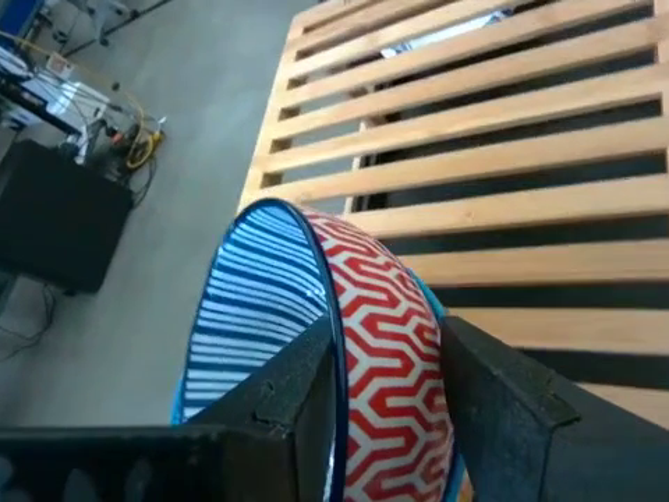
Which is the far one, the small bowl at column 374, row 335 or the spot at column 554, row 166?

the spot at column 554, row 166

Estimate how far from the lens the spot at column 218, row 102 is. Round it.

about 251 cm

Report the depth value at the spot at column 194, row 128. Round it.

about 255 cm

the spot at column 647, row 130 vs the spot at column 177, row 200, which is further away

the spot at column 177, row 200

